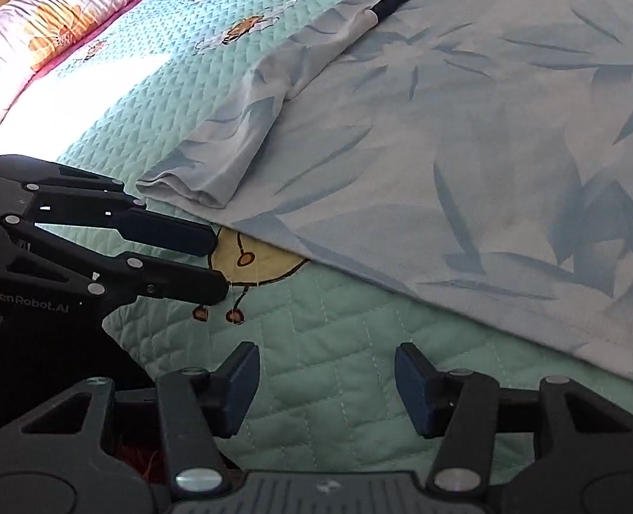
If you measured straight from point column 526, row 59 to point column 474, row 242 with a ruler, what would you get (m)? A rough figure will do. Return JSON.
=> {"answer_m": 0.15}
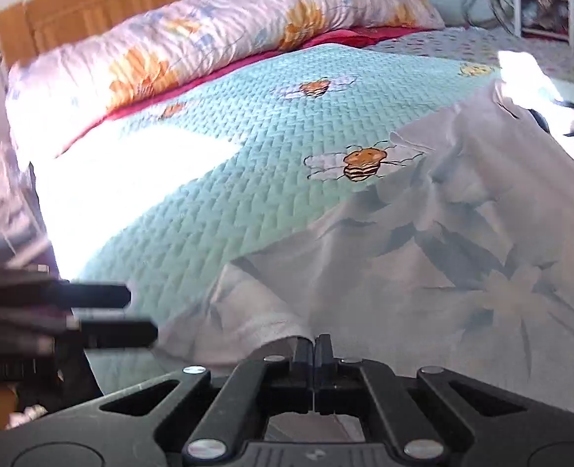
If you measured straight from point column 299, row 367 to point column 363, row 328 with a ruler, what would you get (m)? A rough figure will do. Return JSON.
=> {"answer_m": 0.14}
